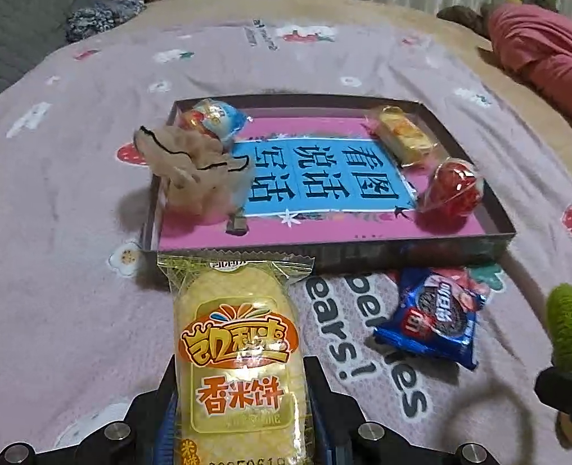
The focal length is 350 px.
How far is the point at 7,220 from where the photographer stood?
25.9 centimetres

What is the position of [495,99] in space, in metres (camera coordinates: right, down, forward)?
(0.394, -0.258, 0.529)

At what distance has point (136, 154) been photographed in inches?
13.35

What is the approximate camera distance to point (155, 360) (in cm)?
19.1

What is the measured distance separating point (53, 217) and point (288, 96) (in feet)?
0.929

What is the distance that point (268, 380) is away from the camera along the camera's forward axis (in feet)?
0.288

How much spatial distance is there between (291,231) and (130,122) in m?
0.256

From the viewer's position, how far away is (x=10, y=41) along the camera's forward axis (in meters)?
0.573

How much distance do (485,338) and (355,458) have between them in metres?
0.192

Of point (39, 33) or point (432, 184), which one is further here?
point (39, 33)

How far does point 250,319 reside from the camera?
3.97 inches

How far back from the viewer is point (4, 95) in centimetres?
45.4

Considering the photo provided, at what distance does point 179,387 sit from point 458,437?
0.171 metres

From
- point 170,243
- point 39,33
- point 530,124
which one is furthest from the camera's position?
point 39,33

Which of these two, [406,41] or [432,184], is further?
[406,41]

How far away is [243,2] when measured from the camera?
103.5 centimetres

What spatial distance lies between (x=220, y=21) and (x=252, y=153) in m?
0.608

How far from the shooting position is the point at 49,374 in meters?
0.169

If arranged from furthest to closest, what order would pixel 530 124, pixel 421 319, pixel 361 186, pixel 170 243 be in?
pixel 530 124 > pixel 361 186 > pixel 170 243 > pixel 421 319

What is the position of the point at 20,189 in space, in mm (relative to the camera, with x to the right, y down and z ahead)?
(-280, -56, 291)

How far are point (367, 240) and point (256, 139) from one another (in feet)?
0.611

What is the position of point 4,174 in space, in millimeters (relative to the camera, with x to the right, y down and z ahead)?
(-327, -82, 308)

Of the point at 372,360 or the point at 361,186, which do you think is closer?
the point at 372,360
